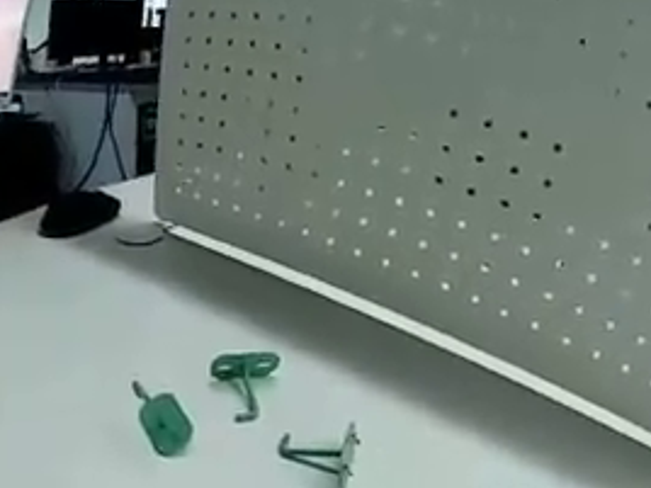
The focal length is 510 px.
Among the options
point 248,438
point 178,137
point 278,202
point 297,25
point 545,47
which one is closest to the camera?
point 248,438

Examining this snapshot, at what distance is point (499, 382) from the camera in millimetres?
367

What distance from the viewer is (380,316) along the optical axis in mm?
426

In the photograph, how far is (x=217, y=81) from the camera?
45.0cm

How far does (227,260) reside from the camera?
0.486m

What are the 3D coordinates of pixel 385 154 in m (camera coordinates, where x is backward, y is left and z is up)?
(-0.389, -0.045, 0.070)

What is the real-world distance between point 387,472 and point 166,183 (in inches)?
14.84

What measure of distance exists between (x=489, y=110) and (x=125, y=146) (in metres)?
2.190

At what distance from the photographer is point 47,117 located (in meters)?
2.310

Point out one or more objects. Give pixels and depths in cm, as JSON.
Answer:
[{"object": "hooks", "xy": [244, 372], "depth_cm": 31.4}, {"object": "large white perforated panel", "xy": [564, 142], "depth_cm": 31.6}, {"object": "plate", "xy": [161, 418], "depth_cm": 26.7}]

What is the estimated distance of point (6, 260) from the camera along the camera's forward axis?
0.439 meters

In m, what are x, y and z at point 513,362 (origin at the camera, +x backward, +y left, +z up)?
(-0.372, -0.147, -0.087)

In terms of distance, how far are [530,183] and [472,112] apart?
6.3cm

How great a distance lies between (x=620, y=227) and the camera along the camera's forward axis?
1.012 feet

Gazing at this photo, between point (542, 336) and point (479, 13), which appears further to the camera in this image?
point (542, 336)

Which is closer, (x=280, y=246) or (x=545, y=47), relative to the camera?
(x=545, y=47)

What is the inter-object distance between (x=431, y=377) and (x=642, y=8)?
0.305 meters

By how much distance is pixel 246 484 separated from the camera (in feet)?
0.798
